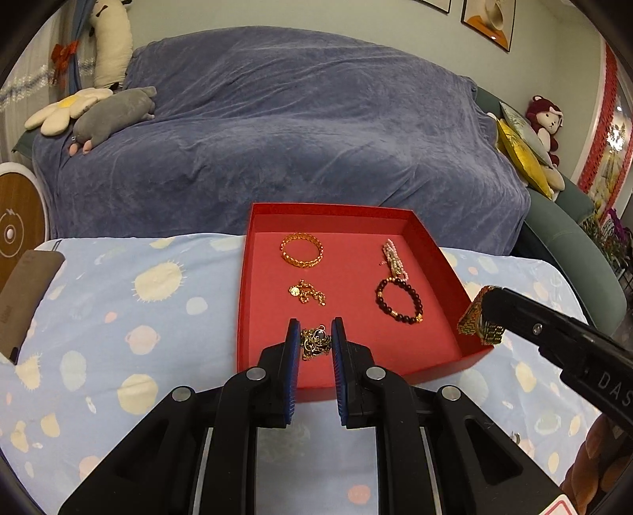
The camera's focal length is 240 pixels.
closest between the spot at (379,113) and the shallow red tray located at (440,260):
the shallow red tray located at (440,260)
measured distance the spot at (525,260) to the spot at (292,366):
0.594 m
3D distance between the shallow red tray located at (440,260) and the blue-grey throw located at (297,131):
0.643 m
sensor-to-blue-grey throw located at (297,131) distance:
0.712 m
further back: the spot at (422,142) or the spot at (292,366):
the spot at (422,142)
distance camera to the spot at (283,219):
0.336 m
